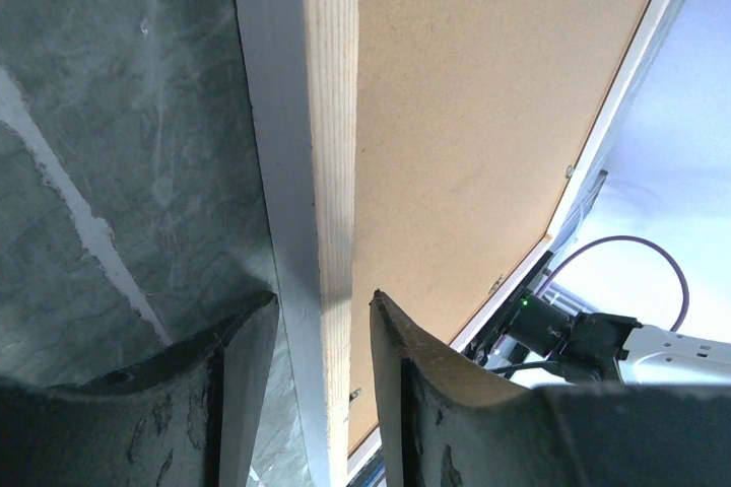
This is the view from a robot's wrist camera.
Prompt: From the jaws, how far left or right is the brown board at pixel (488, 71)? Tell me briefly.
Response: From here, 7 centimetres to the right.

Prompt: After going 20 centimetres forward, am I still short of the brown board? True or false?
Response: False

